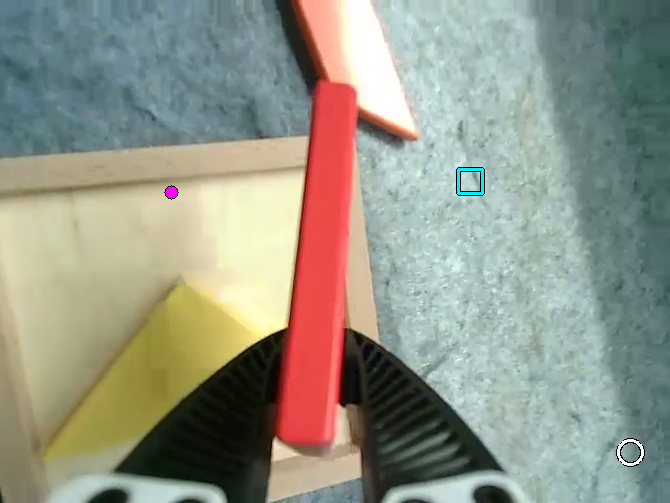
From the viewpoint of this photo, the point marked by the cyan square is 7 inches away.
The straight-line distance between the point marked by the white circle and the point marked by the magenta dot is 9 inches.
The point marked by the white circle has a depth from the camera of 9 inches.
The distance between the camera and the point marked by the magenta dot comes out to 6 inches.
